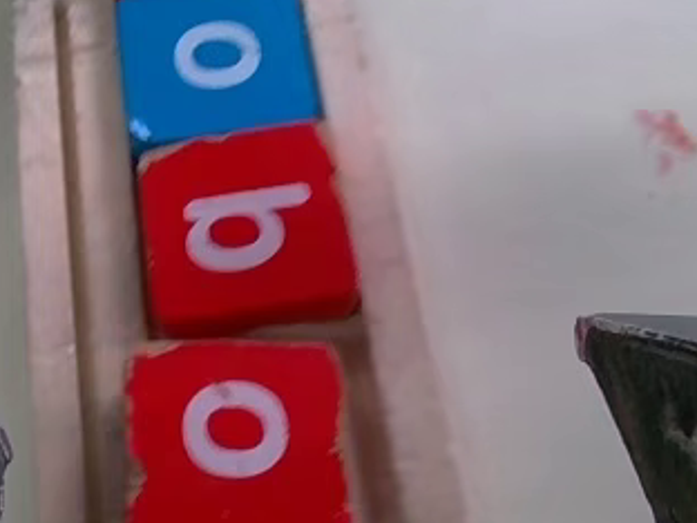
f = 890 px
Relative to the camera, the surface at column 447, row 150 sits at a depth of 16.0 cm.
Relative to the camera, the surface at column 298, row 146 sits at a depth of 14.1 cm.
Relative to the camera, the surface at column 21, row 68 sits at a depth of 14.6 cm.
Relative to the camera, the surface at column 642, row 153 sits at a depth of 16.5 cm.
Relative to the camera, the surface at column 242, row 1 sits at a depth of 15.3 cm.
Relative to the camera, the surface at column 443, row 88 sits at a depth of 16.5 cm.
